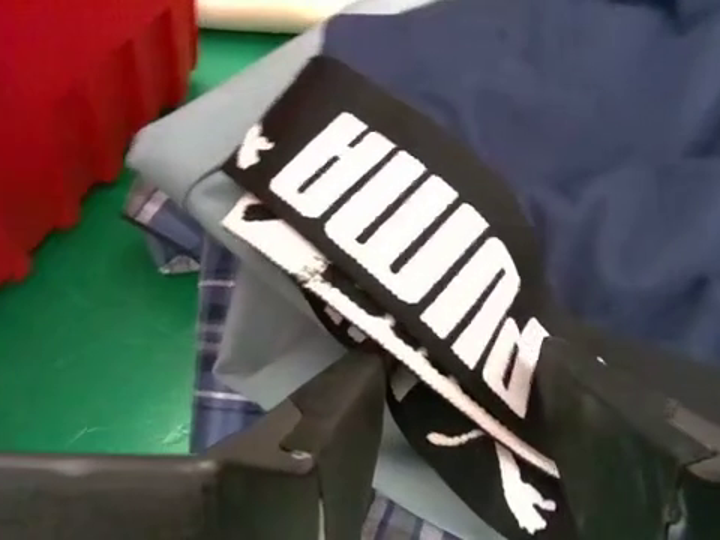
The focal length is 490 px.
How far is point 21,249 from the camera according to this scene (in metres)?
0.213

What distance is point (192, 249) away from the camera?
0.707 ft

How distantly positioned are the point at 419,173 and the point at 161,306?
155mm

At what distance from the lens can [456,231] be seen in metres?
0.108

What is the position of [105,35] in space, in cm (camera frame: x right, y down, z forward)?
(-10.4, -9.7, 21.0)

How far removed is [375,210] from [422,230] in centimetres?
1.1

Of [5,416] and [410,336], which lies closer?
[410,336]

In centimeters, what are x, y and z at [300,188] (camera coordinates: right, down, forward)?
(-1.3, -1.8, 10.9)

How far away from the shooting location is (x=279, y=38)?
344mm

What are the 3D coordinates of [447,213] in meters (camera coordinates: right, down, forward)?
(0.020, -0.013, 0.110)

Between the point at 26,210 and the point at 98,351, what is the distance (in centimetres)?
6.4

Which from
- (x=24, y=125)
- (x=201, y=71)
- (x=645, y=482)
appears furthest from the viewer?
(x=201, y=71)

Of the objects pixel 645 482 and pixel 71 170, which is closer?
pixel 645 482

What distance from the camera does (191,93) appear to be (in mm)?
301

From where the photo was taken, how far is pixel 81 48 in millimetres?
199

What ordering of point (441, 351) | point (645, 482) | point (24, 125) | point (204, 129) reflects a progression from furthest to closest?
1. point (24, 125)
2. point (204, 129)
3. point (441, 351)
4. point (645, 482)

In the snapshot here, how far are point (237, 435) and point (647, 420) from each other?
0.180 ft

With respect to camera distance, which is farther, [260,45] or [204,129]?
[260,45]

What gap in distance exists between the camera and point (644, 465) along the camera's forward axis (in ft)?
0.195

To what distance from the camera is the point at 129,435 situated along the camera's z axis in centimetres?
19.2

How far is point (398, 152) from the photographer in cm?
11.5

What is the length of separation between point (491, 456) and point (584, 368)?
28 mm

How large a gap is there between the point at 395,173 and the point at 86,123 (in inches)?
6.82
